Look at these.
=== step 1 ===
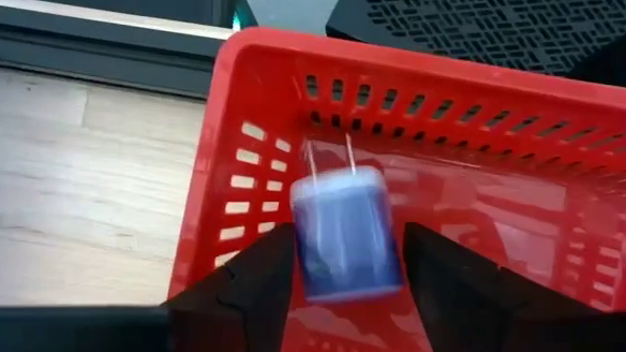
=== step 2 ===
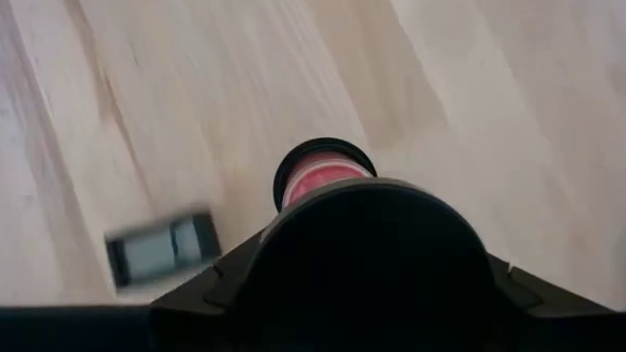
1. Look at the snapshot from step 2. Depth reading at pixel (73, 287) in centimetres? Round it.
22 centimetres
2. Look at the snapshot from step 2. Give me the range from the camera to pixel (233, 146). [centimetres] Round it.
22 centimetres
